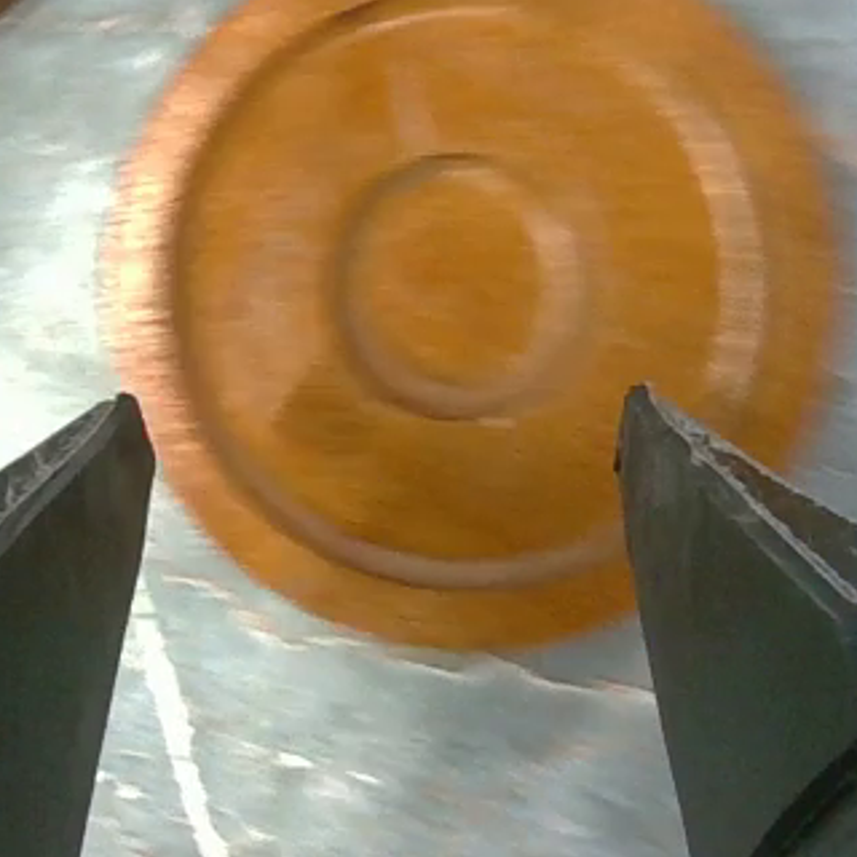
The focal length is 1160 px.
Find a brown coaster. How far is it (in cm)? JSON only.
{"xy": [472, 215], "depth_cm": 17.5}
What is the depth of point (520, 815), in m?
0.182
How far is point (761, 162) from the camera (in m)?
0.166
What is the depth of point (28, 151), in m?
0.195
